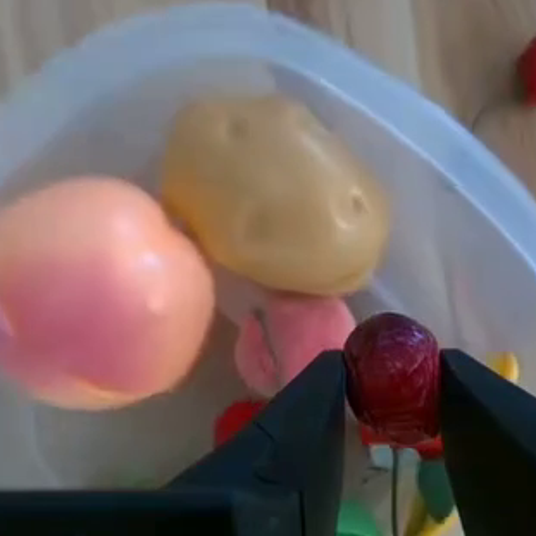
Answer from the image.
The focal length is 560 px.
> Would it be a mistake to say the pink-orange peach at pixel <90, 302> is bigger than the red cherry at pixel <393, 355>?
No.
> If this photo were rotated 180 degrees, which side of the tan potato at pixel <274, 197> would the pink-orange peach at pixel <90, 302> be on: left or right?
Right.
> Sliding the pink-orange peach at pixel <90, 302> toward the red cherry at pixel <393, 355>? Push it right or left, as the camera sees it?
Right.
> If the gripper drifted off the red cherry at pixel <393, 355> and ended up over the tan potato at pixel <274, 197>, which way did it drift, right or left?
Left.
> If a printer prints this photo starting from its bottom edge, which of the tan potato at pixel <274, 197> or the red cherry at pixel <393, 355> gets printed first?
The red cherry.
